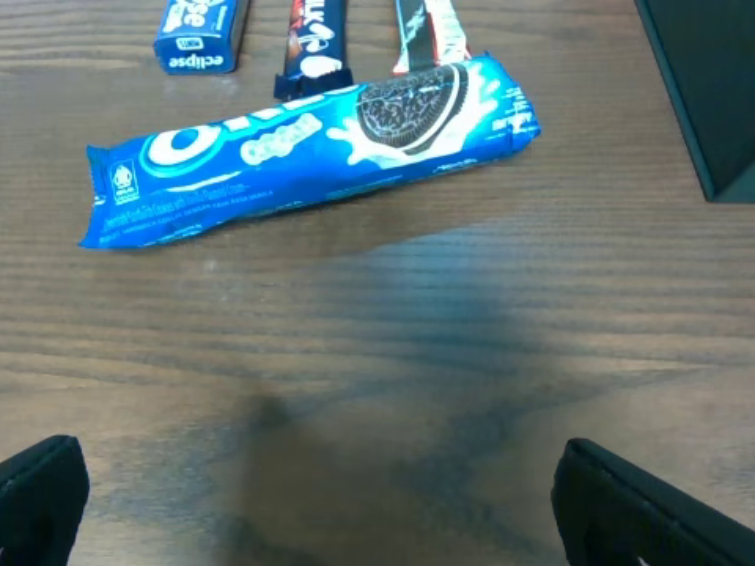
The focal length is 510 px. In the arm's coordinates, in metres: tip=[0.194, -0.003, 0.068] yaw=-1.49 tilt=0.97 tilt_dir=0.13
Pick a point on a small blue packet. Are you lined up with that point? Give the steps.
Small blue packet: pixel (351, 140)
Spot straight below the gripper: (326, 509)
Error right in the picture: about 0.010 m
Error up in the picture: about 0.125 m
Picture right, in the arm's axes = (cos(yaw), sin(yaw)) = (cos(-1.49), sin(-1.49)) = (0.081, -0.997)
Picture up, in the arm's axes = (-sin(yaw), cos(yaw)) = (0.997, 0.081)
Move = error right * picture right + error up * picture up = 0.010 * (0.081, -0.997) + 0.125 * (0.997, 0.081) = (0.125, 0.000) m
Goal = tip + move = (0.194, -0.003) + (0.125, 0.000) = (0.319, -0.003) m
Distance to move = sqrt(0.125^2 + 0.000^2) = 0.125 m
Lined up (within 0.02 m)? 0.125 >= 0.02, so no
